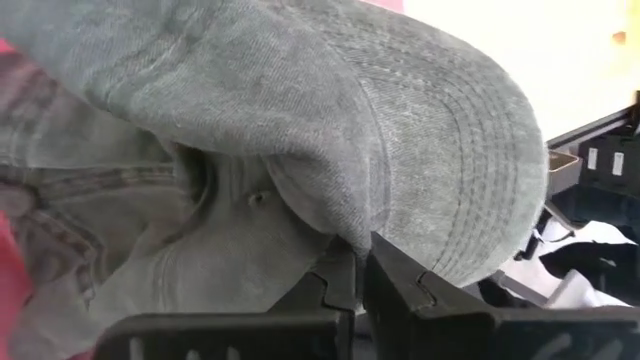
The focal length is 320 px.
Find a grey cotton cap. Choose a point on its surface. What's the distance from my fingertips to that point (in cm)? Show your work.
Where the fingertips would meet: pixel (352, 239), depth ≈ 11.0 cm
Grey cotton cap: pixel (196, 85), depth ≈ 10.2 cm
Forward = object depth - fingertip depth = 10.2 - 11.0 = -0.8 cm
Right of the fingertips ≈ -5.0 cm
Down from the fingertips ≈ -5.0 cm
Straight-line distance = √(forward² + right² + down²) = √((-0.8)² + (-5.0)² + (-5.0)²) = 7.1 cm
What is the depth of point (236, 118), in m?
0.095
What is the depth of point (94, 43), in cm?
10.4
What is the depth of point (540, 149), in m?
0.133
